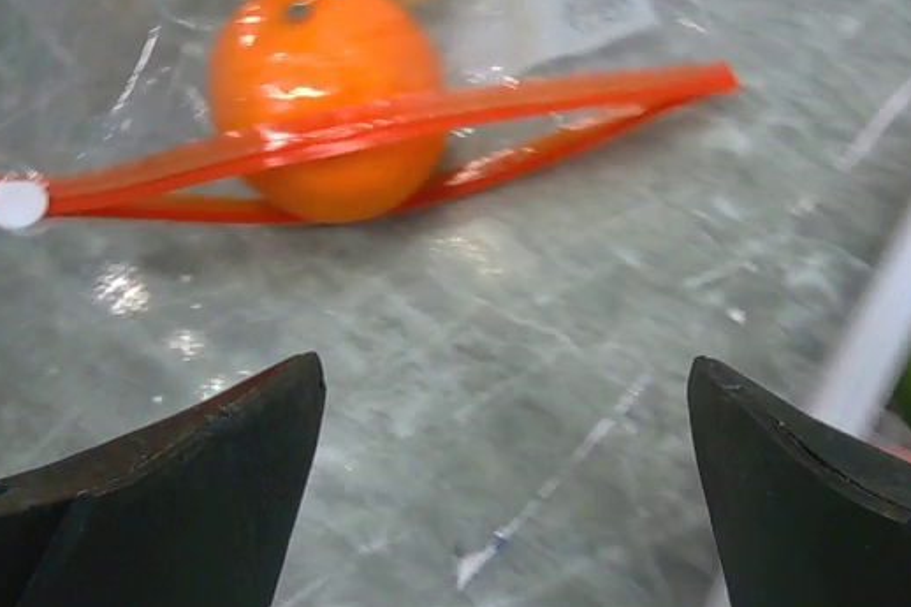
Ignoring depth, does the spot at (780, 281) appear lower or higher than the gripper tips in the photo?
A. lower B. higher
B
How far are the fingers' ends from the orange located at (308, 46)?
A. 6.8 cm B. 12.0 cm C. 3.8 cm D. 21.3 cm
B
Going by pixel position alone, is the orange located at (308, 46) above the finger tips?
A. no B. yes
B
